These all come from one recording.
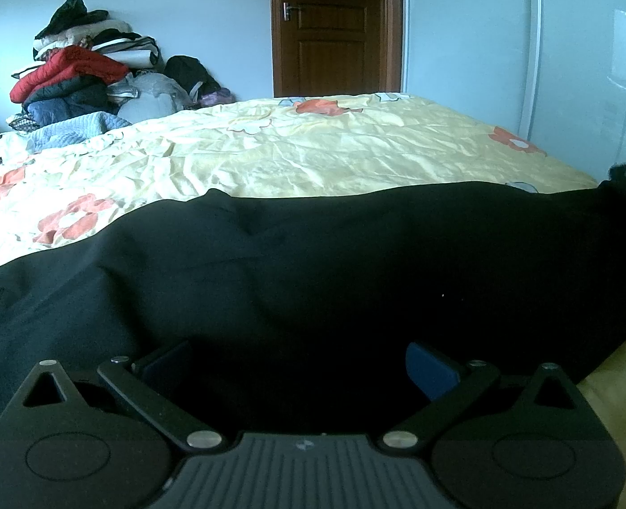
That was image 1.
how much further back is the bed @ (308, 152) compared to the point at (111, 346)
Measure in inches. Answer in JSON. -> {"answer_in": 9.2}
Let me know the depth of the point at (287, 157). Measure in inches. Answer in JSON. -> {"answer_in": 13.5}
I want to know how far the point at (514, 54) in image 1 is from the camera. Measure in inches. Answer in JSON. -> {"answer_in": 26.5}
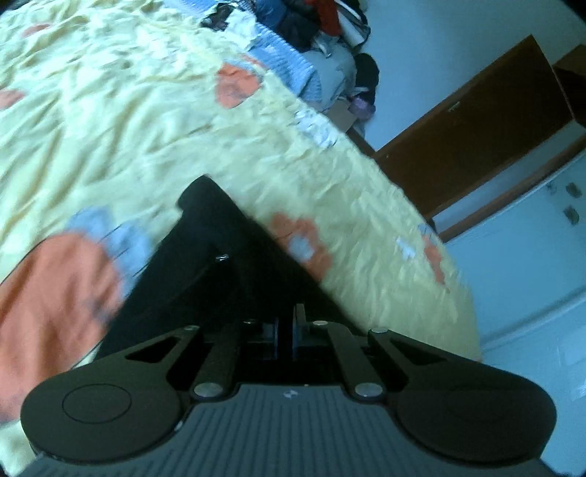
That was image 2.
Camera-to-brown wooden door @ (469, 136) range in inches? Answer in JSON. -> {"answer_in": 73.8}
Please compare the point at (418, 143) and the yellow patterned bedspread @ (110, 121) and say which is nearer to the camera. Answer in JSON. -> {"answer": "yellow patterned bedspread @ (110, 121)"}
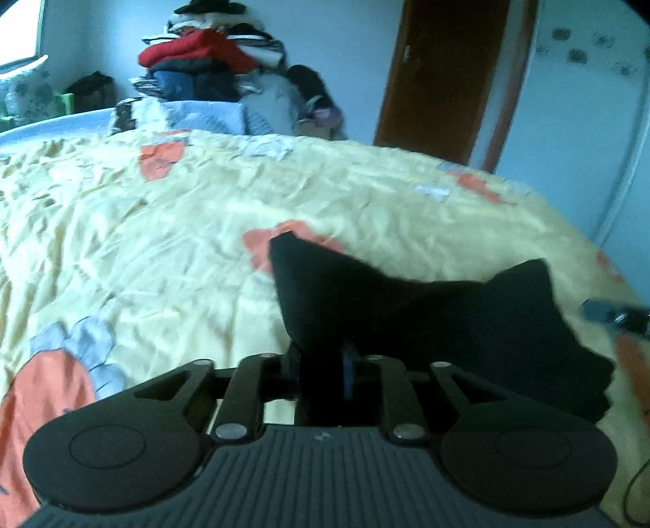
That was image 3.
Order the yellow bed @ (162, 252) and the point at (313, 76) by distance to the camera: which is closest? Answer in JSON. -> {"answer": "yellow bed @ (162, 252)"}
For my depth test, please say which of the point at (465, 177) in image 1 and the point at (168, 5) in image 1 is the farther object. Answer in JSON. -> {"answer": "point at (168, 5) in image 1"}
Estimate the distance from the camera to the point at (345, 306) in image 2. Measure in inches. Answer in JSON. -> {"answer_in": 12.4}
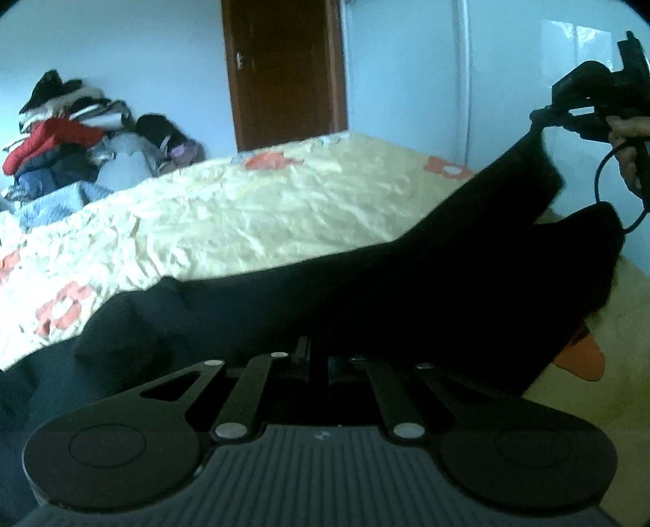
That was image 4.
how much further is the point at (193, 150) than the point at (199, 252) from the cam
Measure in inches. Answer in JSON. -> {"answer_in": 62.7}
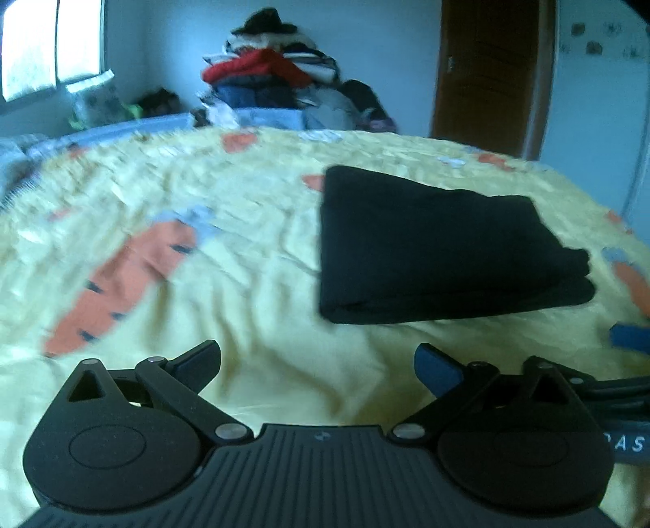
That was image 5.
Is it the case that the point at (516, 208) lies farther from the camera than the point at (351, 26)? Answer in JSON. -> {"answer": false}
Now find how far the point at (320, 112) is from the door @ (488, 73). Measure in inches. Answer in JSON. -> {"answer_in": 57.8}
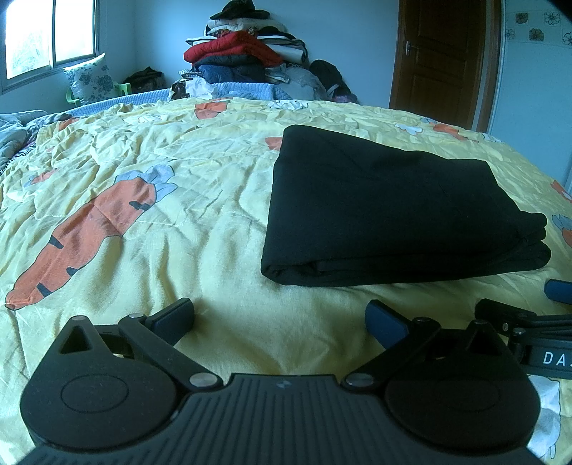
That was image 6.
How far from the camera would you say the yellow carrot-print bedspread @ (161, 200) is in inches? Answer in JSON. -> {"answer_in": 9.1}
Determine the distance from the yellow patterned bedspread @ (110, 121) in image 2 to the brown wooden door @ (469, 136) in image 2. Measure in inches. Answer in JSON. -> {"answer_in": 100.5}
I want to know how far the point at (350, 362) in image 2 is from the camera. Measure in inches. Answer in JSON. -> {"answer_in": 2.8}
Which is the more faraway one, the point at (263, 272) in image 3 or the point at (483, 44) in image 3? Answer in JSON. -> {"answer": "point at (483, 44) in image 3"}
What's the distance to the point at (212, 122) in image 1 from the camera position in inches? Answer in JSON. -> {"answer_in": 18.8}
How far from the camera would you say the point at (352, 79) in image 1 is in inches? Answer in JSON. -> {"answer_in": 89.9}
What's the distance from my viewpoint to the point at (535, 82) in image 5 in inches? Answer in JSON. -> {"answer_in": 64.7}
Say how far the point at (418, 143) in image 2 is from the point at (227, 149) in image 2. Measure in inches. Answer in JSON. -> {"answer_in": 89.8}
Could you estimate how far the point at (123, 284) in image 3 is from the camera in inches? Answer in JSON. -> {"answer_in": 8.1}
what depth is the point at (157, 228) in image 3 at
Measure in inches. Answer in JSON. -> {"answer_in": 10.7}
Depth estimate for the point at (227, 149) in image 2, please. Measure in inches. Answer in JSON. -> {"answer_in": 12.3}
